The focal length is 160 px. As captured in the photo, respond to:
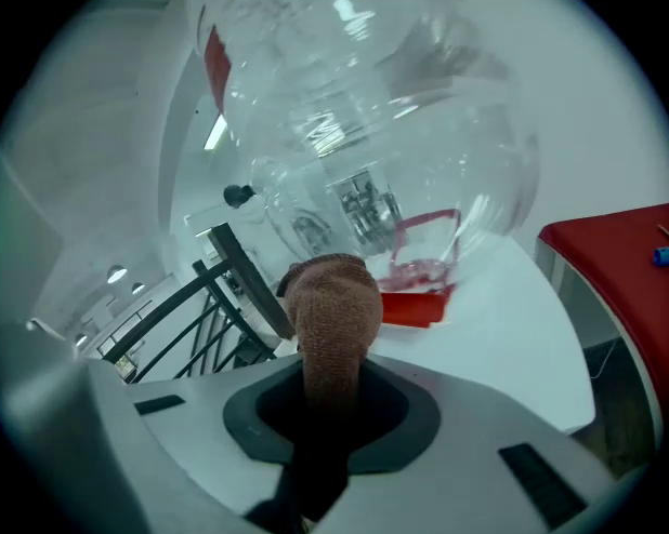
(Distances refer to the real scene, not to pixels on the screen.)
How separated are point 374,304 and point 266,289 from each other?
4.621ft

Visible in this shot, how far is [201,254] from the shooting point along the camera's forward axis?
2783 mm

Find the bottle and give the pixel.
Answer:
(363, 135)

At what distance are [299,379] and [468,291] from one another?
0.512ft

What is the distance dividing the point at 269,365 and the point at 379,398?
0.058 meters

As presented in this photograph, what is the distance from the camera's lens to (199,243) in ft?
9.063

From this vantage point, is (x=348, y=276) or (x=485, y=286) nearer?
(x=348, y=276)

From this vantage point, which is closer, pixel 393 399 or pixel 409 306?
pixel 393 399

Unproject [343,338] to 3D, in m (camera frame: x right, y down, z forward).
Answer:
(0.004, 0.033, 0.070)

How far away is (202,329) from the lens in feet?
6.236

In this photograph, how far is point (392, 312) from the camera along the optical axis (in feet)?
0.337

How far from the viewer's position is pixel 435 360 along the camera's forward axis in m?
0.098

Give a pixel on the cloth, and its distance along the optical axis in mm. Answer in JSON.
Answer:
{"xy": [335, 307], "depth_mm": 74}

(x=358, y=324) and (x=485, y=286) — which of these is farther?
(x=485, y=286)

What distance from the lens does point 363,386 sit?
0.236ft

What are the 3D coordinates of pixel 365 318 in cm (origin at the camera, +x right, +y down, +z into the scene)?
(1.5, 2.5, 7.7)

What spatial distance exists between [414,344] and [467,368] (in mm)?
45

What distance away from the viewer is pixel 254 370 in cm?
6.8

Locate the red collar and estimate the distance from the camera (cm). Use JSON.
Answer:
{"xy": [418, 302], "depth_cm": 9.3}

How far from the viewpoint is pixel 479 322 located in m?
0.100
